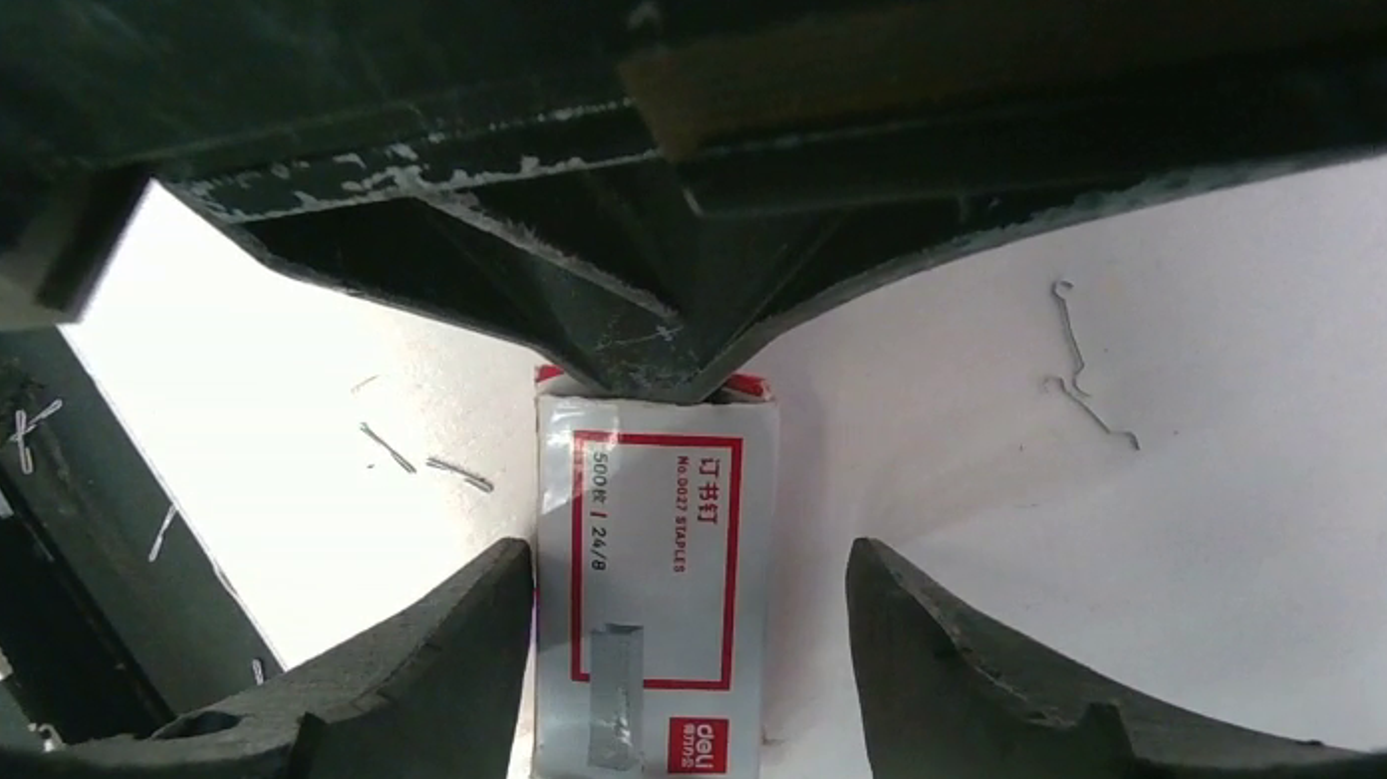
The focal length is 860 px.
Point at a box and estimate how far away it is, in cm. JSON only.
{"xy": [652, 471], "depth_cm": 13.4}
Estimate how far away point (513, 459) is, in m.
0.151
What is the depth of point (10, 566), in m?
0.154
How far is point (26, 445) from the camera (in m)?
0.153
